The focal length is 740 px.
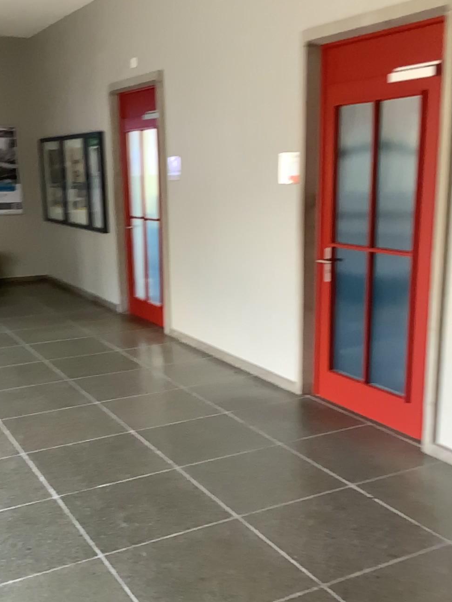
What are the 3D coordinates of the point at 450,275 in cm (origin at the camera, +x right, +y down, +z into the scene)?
(121, -14, 400)

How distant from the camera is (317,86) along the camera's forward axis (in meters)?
4.77

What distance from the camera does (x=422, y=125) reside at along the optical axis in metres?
4.17

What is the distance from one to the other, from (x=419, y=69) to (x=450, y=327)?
145 centimetres

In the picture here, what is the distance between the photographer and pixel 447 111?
390cm

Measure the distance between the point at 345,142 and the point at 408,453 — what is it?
197 cm

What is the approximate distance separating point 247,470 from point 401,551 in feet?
3.60

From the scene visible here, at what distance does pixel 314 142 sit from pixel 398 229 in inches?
31.9

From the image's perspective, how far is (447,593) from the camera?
2.81m

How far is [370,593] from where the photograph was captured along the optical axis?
282 cm

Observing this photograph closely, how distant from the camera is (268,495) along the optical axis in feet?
12.1

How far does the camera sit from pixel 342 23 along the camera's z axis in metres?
4.50

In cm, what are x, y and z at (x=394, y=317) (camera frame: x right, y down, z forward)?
(105, 10, 460)

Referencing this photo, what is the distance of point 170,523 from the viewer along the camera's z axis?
341cm

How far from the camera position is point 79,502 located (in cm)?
364

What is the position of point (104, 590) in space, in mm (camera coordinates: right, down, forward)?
(-479, 1140, 2865)
